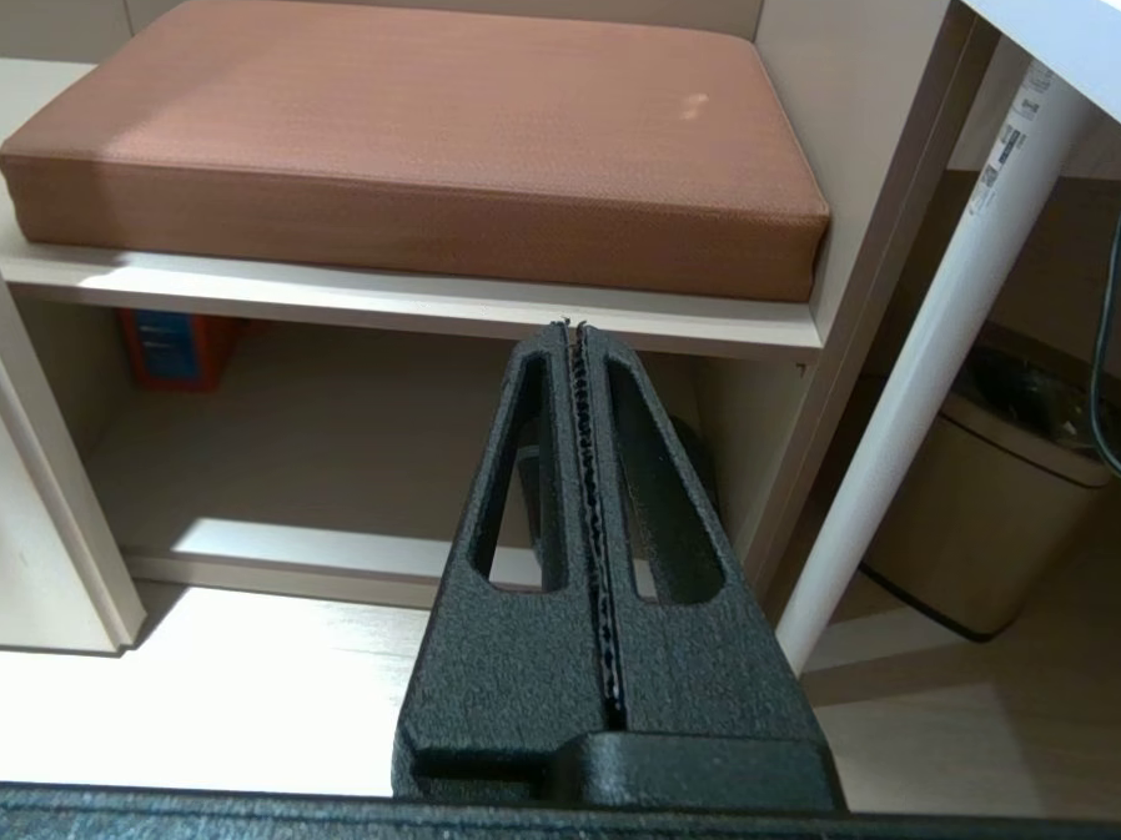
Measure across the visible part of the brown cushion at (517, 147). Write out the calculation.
True size ≈ 68.1 cm
Edges: (43, 110), (809, 171)
Size in pixels = √((809 - 43)² + (171 - 110)²) = 768 px
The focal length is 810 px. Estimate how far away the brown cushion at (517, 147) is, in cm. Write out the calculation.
Distance = focal length · true size / size in pixels = 810 · 68.1 / 768 = 71.8 cm
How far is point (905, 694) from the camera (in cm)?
89.2
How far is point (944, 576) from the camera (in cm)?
92.0
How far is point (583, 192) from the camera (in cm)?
64.8
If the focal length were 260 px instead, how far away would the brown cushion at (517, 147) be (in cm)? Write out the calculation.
Distance = focal length · true size / size in pixels = 260 · 68.1 / 768 = 23.1 cm
